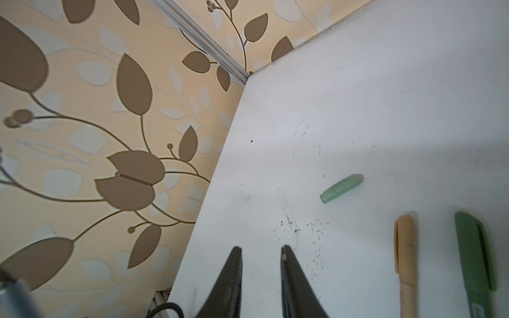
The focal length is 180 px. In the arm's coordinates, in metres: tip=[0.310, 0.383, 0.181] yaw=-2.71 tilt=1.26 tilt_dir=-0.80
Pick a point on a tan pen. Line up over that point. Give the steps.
Tan pen: pixel (405, 262)
Spot straight below the gripper: (374, 280)
Error right in the picture ≈ 0.034 m
Error up in the picture ≈ 0.012 m
Picture right, in the arm's axes = (cos(yaw), sin(yaw)) = (cos(-2.71), sin(-2.71)) = (-0.908, -0.418)
Picture up, in the arm's axes = (-sin(yaw), cos(yaw)) = (0.418, -0.908)
Move = error right · picture right + error up · picture up = 0.034 · (-0.908, -0.418) + 0.012 · (0.418, -0.908) = (-0.026, -0.025) m
New position = tip + move = (0.310, 0.383) + (-0.026, -0.025) = (0.284, 0.358) m
Length of the move = √((-0.026)² + (-0.025)²) = 0.036 m
Lined up already (within 0.02 m)? 0.036 ≥ 0.02, so no
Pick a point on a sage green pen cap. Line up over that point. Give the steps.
Sage green pen cap: pixel (354, 180)
Spot straight below the gripper: (374, 280)
Error right in the picture ≈ 0.015 m, ignoring height (the point only appears left of the landing spot because of the viewpoint)
Error up in the picture ≈ 0.103 m
Picture right, in the arm's axes = (cos(yaw), sin(yaw)) = (cos(-2.71), sin(-2.71)) = (-0.908, -0.418)
Picture up, in the arm's axes = (-sin(yaw), cos(yaw)) = (0.418, -0.908)
Move = error right · picture right + error up · picture up = 0.015 · (-0.908, -0.418) + 0.103 · (0.418, -0.908) = (0.029, -0.100) m
New position = tip + move = (0.310, 0.383) + (0.029, -0.100) = (0.339, 0.283) m
Length of the move = √(0.029² + (-0.100)²) = 0.104 m
Lined up already (within 0.02 m)? 0.104 ≥ 0.02, so no
